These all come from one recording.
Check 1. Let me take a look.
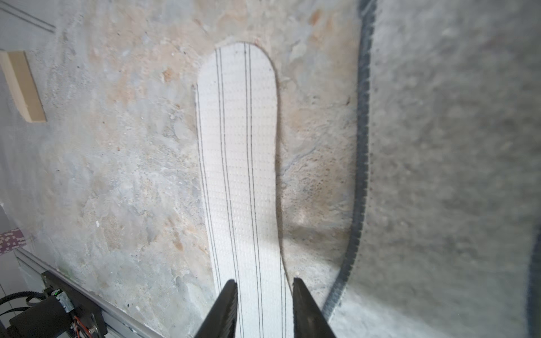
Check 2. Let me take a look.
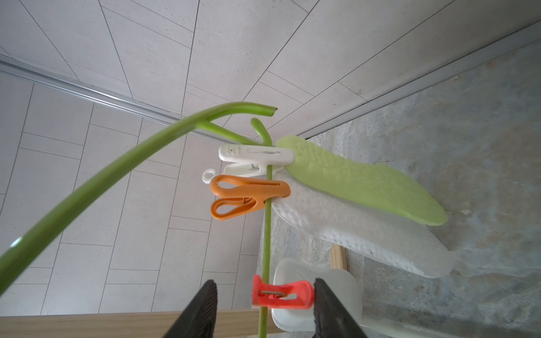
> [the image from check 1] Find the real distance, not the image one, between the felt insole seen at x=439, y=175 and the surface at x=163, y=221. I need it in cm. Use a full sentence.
The segment joining the felt insole seen at x=439, y=175 and the surface at x=163, y=221 has a length of 18.7 centimetres.
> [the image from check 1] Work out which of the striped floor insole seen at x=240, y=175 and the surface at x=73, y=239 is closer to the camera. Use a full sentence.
Between the striped floor insole seen at x=240, y=175 and the surface at x=73, y=239, the one closer to the camera is the striped floor insole seen at x=240, y=175.
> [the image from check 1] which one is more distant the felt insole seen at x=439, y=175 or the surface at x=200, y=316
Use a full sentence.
Out of the felt insole seen at x=439, y=175 and the surface at x=200, y=316, the one further from the camera is the surface at x=200, y=316.
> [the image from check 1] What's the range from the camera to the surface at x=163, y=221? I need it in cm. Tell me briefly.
The scene depth at the surface at x=163, y=221 is 16.8 centimetres.
